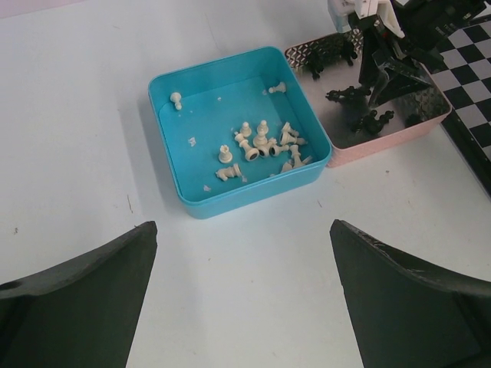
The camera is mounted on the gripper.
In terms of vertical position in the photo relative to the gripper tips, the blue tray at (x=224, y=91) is further up.
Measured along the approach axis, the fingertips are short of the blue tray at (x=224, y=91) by 30.2cm.
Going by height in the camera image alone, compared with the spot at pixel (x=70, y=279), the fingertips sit higher.
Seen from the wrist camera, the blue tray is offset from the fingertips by 3.2cm to the left.
